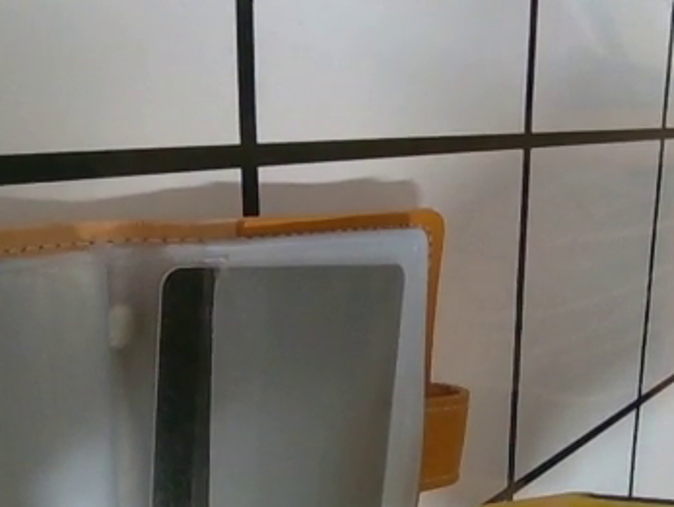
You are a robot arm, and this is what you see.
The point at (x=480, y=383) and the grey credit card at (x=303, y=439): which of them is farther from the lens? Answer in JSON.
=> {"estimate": "point at (x=480, y=383)"}
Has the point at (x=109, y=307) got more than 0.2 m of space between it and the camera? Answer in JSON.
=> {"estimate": false}
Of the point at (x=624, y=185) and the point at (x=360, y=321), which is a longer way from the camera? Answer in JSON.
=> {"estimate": "point at (x=624, y=185)"}
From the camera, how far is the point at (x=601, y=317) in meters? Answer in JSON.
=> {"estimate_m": 0.261}
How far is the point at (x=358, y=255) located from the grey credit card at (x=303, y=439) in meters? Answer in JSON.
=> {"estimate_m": 0.034}
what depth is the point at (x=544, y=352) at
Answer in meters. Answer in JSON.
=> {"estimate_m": 0.230}
